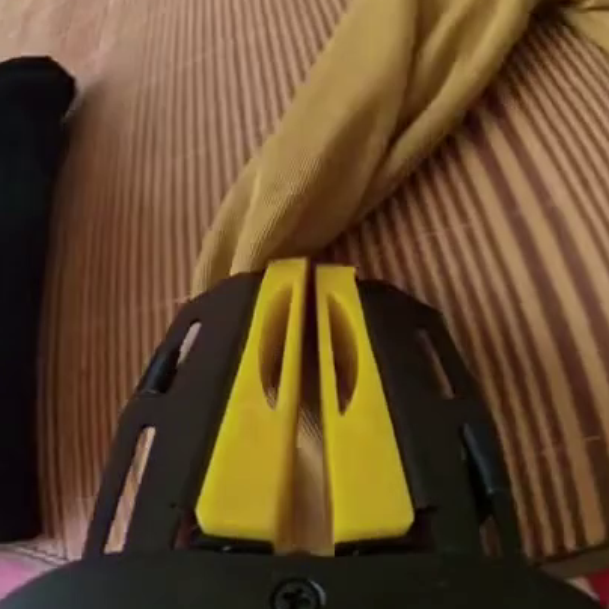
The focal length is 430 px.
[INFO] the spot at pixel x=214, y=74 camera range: 27.4 centimetres
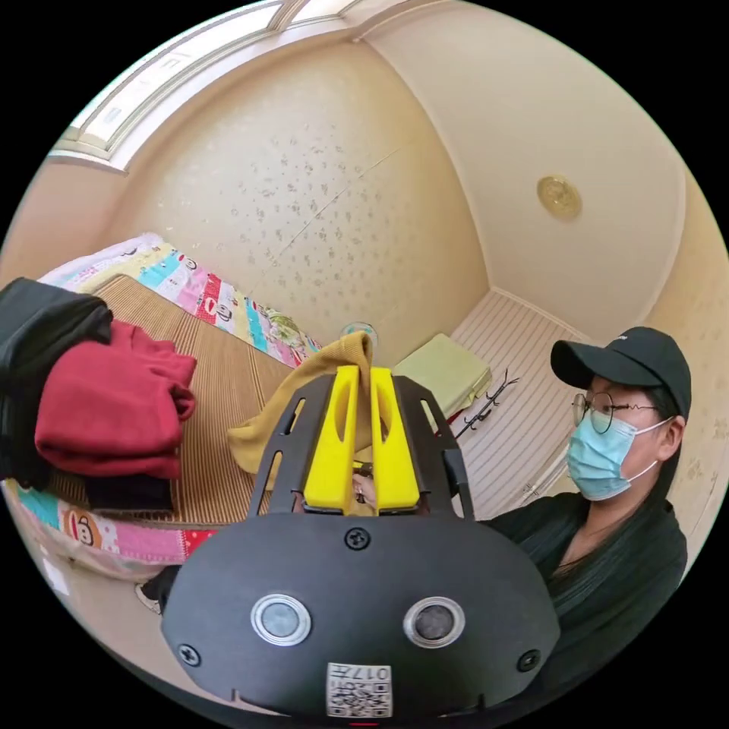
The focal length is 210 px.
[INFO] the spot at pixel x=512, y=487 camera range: 212.3 centimetres
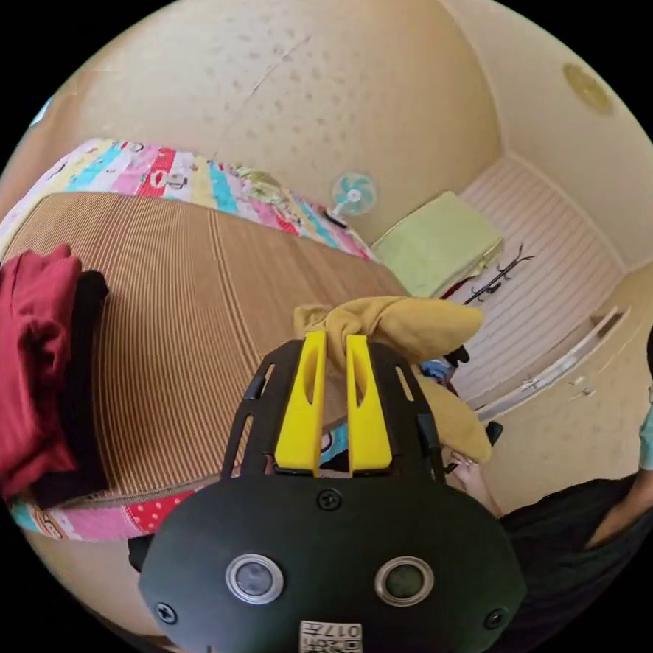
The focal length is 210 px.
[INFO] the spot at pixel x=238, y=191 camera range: 92.5 centimetres
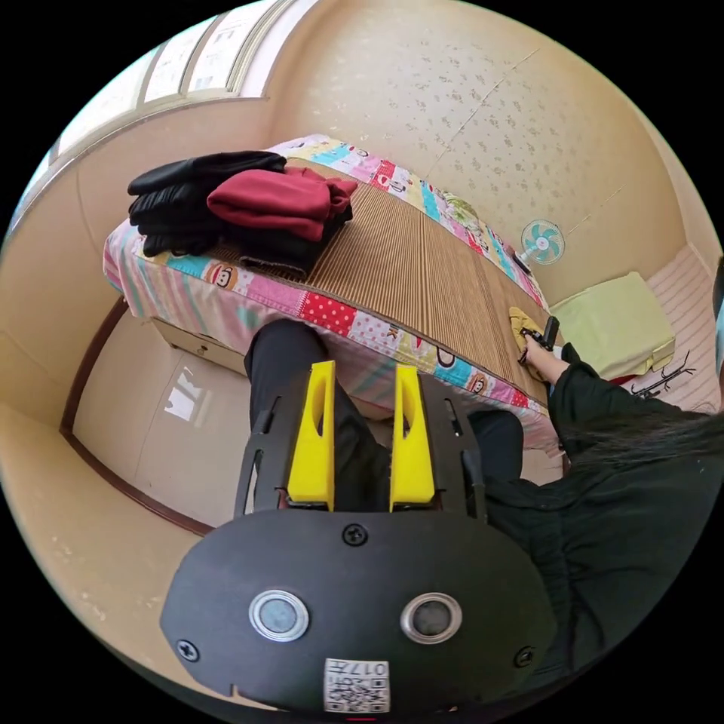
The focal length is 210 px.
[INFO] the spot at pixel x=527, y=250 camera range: 128.6 centimetres
